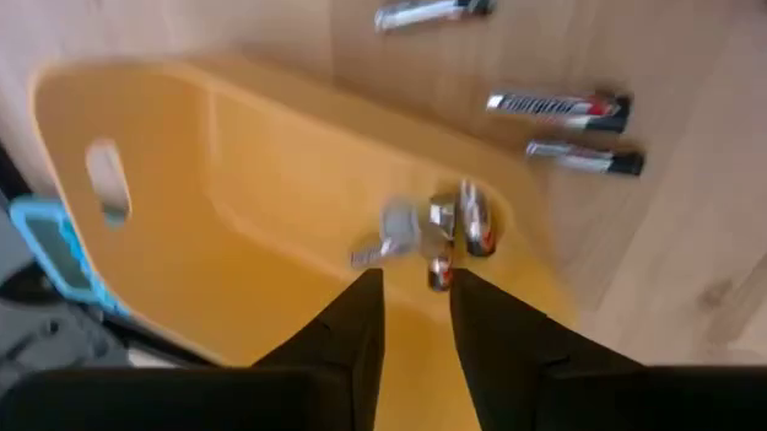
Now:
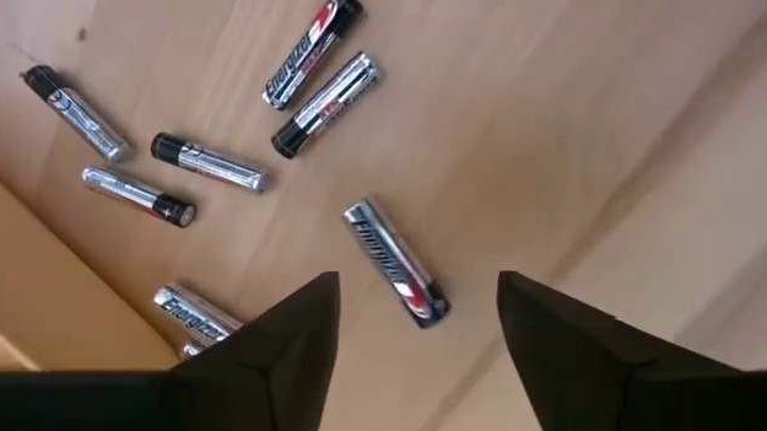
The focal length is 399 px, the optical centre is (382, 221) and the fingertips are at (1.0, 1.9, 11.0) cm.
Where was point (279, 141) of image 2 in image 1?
out of view
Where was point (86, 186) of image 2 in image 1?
[381, 35]
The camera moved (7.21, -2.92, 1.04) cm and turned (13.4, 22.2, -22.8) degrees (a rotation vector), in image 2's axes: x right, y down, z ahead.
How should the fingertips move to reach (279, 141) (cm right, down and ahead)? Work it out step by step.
Match in image 1: out of view, so can't triangulate
Estimated depth ≈ 13.0 cm
Right of the camera = (x - centre x) · depth / focal length = (279 - 382) · 13.0 / 399 = -3.4 cm
Down from the camera = (y - centre y) · depth / focal length = (141 - 221) · 13.0 / 399 = -2.6 cm
From the fingertips = (right, down, depth) - fingertips = (-3.4, -2.6, 13.0) - (1.0, 1.9, 11.0) = (-4.4, -4.5, 2.0) cm
Between the fingers? no
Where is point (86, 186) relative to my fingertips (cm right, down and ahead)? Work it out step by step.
Match in image 1: (381, 35)
Lens distortion: small
Without the rotation = (381, 35) rotated by (-13.4, -22.2, 22.8) degrees = (283, 116)
Disparity in x = 283 - 86 = 197 px
Pixels from centre = 283 - 382 = -99 px
Depth = (focal length · move right - pixels from centre · move ahead) / disparity = (399 · 7.21 - (-99) · 1.04) / 197 = (2876.79 - (-102.96)) / 197 = 2979.75 / 197 = 15.1 cm
Right of the camera ≈ -11.4 cm
Down from the camera ≈ -1.4 cm
From the fingertips = (right, down, depth) - fingertips = (-11.4, -1.4, 15.1) - (1.0, 1.9, 11.0) = (-12.4, -3.3, 4.1) cm
Between the fingers? no
